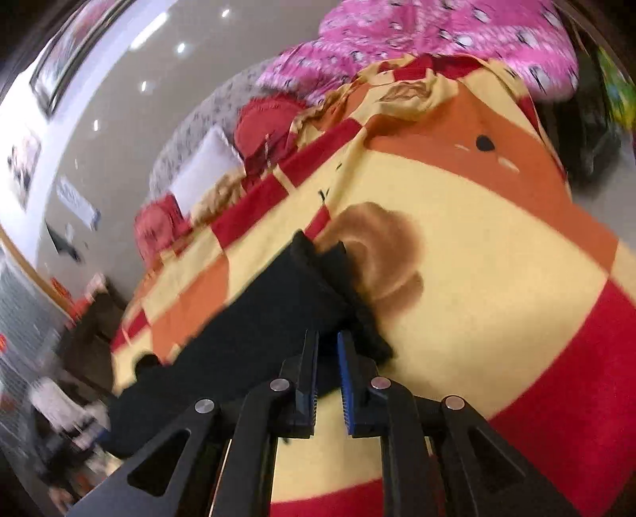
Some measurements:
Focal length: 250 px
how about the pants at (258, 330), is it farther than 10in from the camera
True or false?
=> false
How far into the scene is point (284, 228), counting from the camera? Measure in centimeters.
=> approximately 29cm
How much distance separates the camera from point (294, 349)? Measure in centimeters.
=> approximately 15cm
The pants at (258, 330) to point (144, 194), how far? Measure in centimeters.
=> approximately 155cm
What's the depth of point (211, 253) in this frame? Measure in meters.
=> approximately 0.34m
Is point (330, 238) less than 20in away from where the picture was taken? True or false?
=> true
